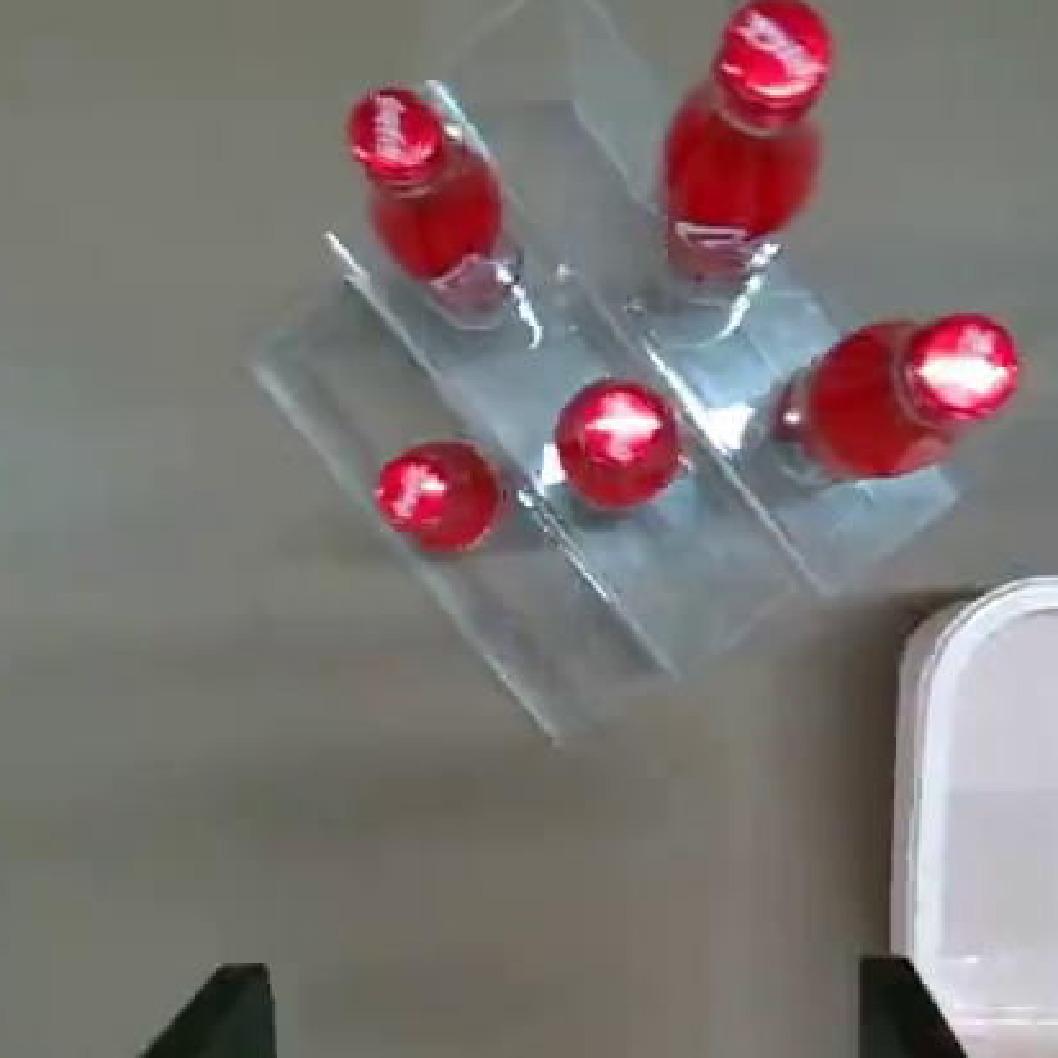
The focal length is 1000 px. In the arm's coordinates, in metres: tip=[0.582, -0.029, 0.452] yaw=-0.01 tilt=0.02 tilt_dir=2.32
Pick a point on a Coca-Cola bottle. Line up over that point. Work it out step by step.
Coca-Cola bottle: at (435, 201)
Spot straight below the gripper: (630, 636)
Offset right in the image ≈ -0.061 m
Offset up in the image ≈ 0.178 m
Image right, in the arm's axes = (cos(yaw), sin(yaw)) = (cos(-0.01), sin(-0.01)) = (1.000, -0.010)
Image up, in the arm's axes = (-sin(yaw), cos(yaw)) = (0.010, 1.000)
Move = offset right × image right + offset up × image up = -0.061 × (1.000, -0.010) + 0.178 × (0.010, 1.000) = (-0.059, 0.179) m
Target = tip + move = (0.582, -0.029) + (-0.059, 0.179) = (0.523, 0.150) m
Length of the move = √((-0.059)² + 0.179²) = 0.188 m
Lined up before moving (within 0.02 m)? 0.188 ≥ 0.02, so no
